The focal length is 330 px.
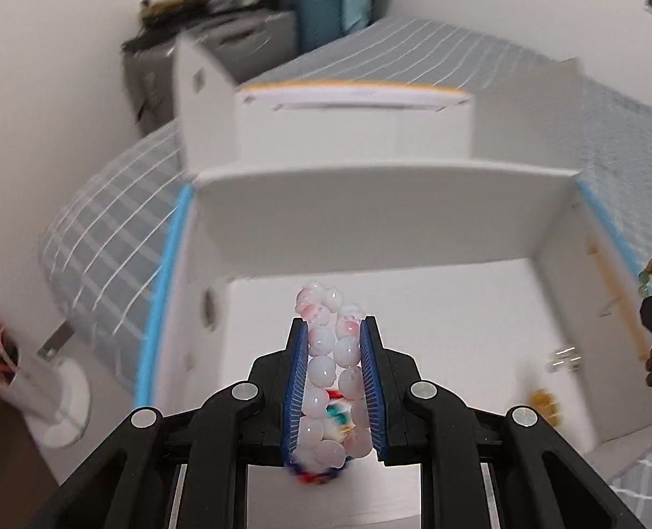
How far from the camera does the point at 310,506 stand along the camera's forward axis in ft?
0.62

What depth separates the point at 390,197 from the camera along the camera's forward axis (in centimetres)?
24.5

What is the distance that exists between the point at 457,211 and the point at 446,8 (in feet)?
3.77

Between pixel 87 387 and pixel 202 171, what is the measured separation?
2.907 ft

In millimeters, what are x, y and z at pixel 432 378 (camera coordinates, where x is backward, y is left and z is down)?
(-249, -86, 94)

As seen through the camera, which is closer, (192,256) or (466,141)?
(192,256)

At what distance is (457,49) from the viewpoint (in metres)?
0.81

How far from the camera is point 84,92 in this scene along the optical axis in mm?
595

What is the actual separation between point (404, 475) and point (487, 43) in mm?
1195

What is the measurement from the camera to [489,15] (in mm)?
825

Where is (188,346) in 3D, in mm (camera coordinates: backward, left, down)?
(-192, 87, 52)

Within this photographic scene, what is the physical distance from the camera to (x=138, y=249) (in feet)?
1.09

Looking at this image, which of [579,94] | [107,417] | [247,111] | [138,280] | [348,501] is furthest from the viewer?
[107,417]

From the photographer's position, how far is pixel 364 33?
87.7 centimetres

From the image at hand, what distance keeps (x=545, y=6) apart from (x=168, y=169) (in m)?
1.25

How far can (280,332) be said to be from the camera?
10.93 inches

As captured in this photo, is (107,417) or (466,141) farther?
(107,417)

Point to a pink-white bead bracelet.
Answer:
[333, 372]
